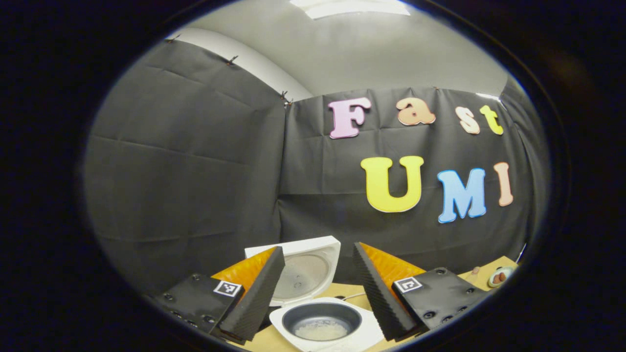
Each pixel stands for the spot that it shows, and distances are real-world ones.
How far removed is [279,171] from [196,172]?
58.6 centimetres

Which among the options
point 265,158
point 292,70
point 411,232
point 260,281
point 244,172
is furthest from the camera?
point 292,70

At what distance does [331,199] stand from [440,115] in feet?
3.080

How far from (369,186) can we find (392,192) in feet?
0.430

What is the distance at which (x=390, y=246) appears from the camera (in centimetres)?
68.3

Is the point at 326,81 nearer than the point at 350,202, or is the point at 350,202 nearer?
the point at 350,202

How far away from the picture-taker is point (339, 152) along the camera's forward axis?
0.927 metres

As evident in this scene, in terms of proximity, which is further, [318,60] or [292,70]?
[292,70]

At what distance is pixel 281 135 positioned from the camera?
3.697 feet

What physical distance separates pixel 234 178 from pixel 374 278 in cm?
81.2

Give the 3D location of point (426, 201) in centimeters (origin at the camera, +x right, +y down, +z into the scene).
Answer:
(57.8, 13.9, 64.8)

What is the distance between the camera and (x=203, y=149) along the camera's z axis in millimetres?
579

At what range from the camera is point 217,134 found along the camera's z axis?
0.652m

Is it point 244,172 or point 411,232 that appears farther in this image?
point 244,172

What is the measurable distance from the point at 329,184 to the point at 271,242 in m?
0.558

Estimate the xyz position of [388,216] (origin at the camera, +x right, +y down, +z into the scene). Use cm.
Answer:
(38.0, 23.1, 72.0)

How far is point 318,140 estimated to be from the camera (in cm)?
101.6

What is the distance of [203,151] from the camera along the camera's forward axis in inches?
22.83

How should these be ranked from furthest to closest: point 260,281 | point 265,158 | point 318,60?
1. point 318,60
2. point 265,158
3. point 260,281

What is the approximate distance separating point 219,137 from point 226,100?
26.0 cm

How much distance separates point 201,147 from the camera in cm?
57.1

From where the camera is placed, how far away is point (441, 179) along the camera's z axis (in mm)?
625

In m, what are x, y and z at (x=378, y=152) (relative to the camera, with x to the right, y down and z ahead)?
(0.362, -0.159, 0.824)
